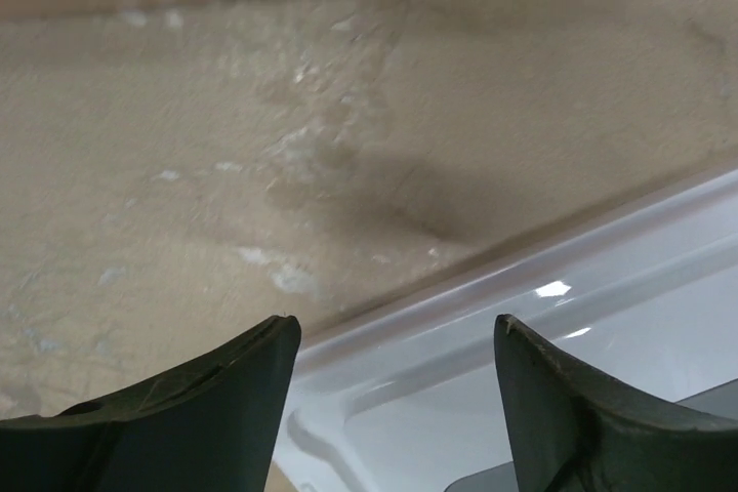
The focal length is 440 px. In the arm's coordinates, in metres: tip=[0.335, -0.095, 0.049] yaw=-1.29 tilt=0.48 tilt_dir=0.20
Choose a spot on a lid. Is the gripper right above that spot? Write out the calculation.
Lid: at (686, 292)
Going straight down, the gripper lands at: (393, 280)
Error right in the image ≈ 0.127 m
Error up in the image ≈ -0.007 m
Image right, in the arm's axes = (cos(yaw), sin(yaw)) = (cos(-1.29), sin(-1.29)) = (0.277, -0.961)
Image up, in the arm's axes = (-sin(yaw), cos(yaw)) = (0.961, 0.277)
Move = error right · image right + error up · image up = 0.127 · (0.277, -0.961) + (-0.007) · (0.961, 0.277) = (0.028, -0.124) m
Target = tip + move = (0.335, -0.095) + (0.028, -0.124) = (0.363, -0.219) m
Distance to move = √(0.028² + (-0.124)²) = 0.127 m
Lined up (within 0.02 m)? 0.127 ≥ 0.02, so no
